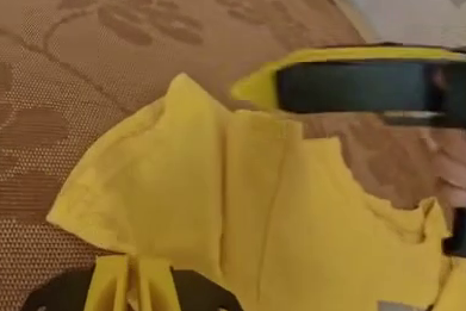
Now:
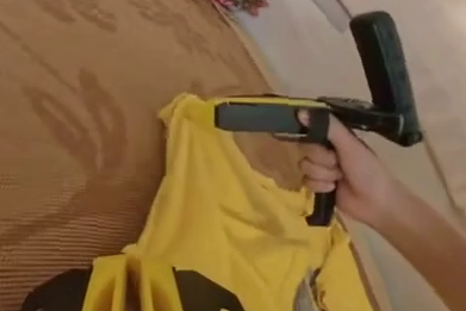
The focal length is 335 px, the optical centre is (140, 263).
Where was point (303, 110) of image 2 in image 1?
moved
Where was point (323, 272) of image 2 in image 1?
[435, 309]
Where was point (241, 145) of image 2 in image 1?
[348, 157]
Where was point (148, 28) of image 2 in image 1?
[240, 29]
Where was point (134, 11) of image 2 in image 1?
[222, 11]
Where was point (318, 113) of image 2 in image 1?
moved
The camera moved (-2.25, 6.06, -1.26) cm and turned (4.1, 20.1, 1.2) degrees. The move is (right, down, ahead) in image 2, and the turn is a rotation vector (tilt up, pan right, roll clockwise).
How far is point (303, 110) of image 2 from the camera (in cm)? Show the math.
Match in image 1: it moved, so can't triangulate
Depth ≈ 23.9 cm
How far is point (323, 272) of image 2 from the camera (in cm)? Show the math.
Match in image 1: (435, 309)
Lens distortion: too large to triangulate
Depth ≈ 42.3 cm
